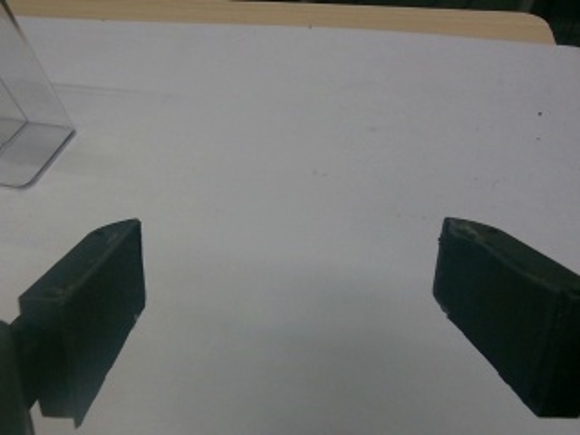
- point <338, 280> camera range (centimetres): 18
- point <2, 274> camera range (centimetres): 19
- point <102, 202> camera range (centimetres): 22
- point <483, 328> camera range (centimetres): 9
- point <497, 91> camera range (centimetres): 27
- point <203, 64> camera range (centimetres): 30
